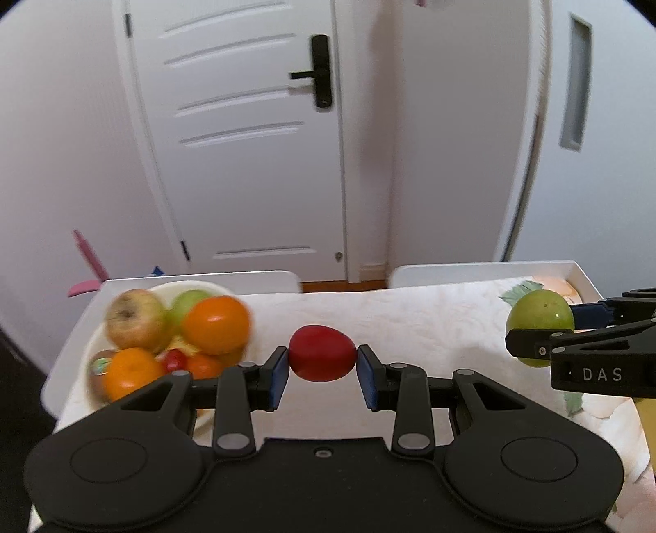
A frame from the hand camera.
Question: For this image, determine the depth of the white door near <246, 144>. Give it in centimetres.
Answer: 102.9

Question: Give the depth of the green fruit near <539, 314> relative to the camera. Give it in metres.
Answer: 0.160

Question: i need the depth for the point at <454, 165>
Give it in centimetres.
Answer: 52.0

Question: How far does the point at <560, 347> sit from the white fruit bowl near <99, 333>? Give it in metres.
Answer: 0.406

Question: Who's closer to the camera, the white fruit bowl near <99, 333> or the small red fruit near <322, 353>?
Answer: small red fruit

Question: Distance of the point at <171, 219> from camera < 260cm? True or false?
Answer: true

